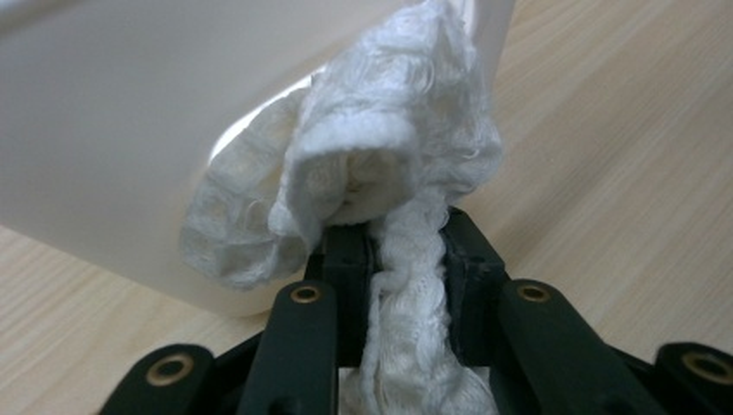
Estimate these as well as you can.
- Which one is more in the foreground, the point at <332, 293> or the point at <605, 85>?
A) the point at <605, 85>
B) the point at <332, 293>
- B)
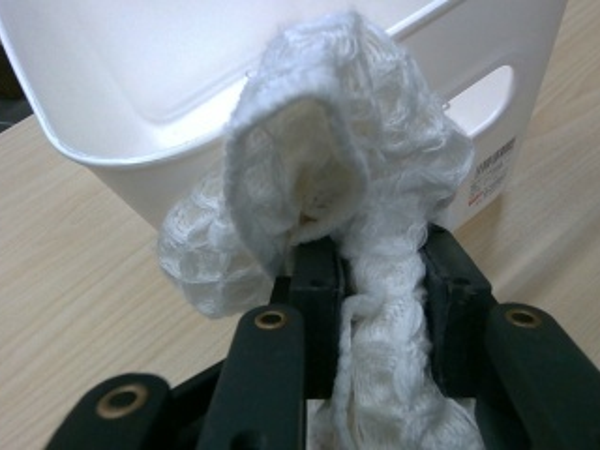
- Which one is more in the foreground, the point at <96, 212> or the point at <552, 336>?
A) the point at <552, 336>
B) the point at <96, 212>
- A)
